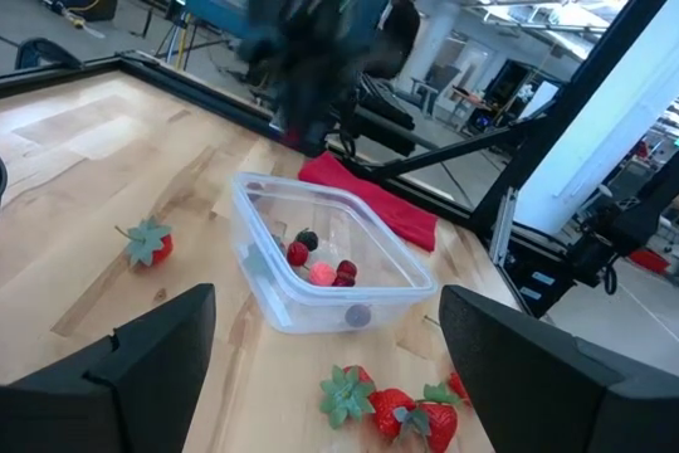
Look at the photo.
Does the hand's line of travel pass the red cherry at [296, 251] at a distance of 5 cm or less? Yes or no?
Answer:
No
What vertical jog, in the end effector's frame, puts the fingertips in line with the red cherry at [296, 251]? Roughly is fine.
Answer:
11 cm down
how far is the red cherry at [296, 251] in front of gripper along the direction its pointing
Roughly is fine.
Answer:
Approximately 29 cm
